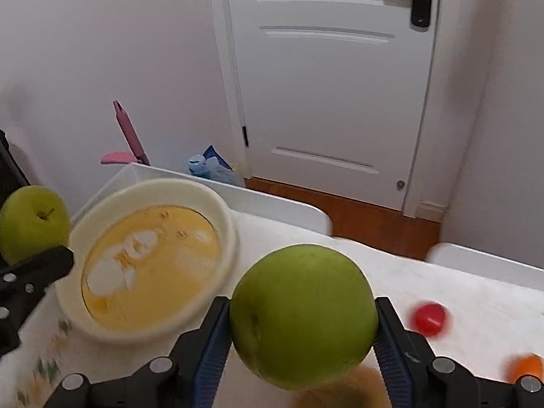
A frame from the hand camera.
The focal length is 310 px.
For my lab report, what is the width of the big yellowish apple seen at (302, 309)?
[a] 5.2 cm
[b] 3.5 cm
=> [a]
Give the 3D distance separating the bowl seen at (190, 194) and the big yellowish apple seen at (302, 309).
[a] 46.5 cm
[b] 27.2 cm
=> [b]
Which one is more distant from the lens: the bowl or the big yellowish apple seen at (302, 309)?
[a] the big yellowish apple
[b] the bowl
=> [b]
